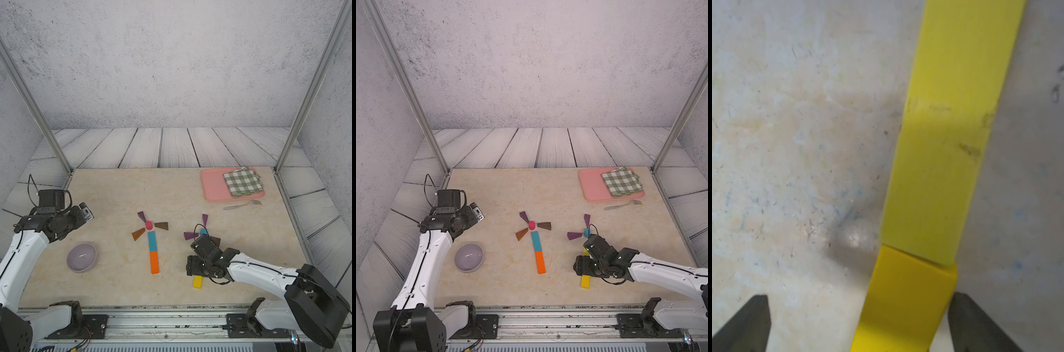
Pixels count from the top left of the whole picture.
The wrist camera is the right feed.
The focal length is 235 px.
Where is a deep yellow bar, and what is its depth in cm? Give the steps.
Pixel: (905, 306)
Edge pixels: (864, 302), (939, 324)
Size in the image = √((939 - 864)² + (324 - 302)²) = 78 px
Actual size ≈ 2.8 cm
Distance = focal length · actual size / size in the image = 235 · 2.8 / 78 = 8.4 cm
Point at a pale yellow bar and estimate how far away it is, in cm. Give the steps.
Pixel: (959, 116)
Edge pixels: (907, 98), (992, 120)
Size in the image = √((992 - 907)² + (120 - 98)²) = 88 px
Actual size ≈ 2.8 cm
Distance = focal length · actual size / size in the image = 235 · 2.8 / 88 = 7.5 cm
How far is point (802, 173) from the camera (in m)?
0.114
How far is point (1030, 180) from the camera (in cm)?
8.4
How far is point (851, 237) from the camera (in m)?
0.111
